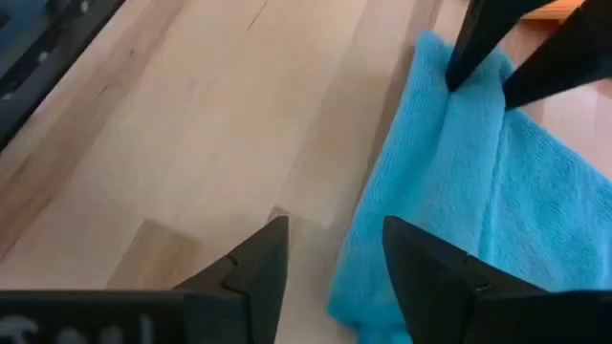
Given the gripper's current pointing direction, how far ahead of the fingertips is the blue towel near (476, 177)? In centimeters, please. No need to be exact. Number only.
4

The blue towel near (476, 177) is the target. How far do I shift sideways and vertically to align? In centimeters, please. No need to be exact. Number only. Count right and down as positive.
+7, +0

